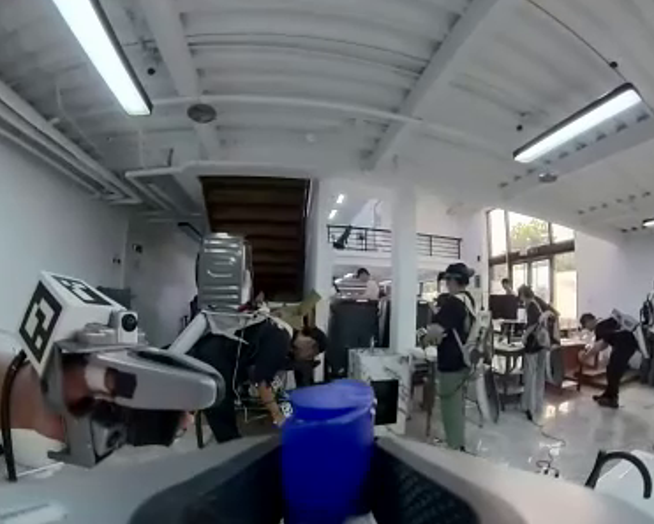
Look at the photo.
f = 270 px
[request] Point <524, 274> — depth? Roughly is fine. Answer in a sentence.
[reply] Its depth is about 465 cm.
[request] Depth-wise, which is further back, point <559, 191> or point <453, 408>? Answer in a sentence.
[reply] Point <559, 191> is the farther one.
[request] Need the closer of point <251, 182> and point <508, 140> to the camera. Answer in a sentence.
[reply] That's point <508, 140>.
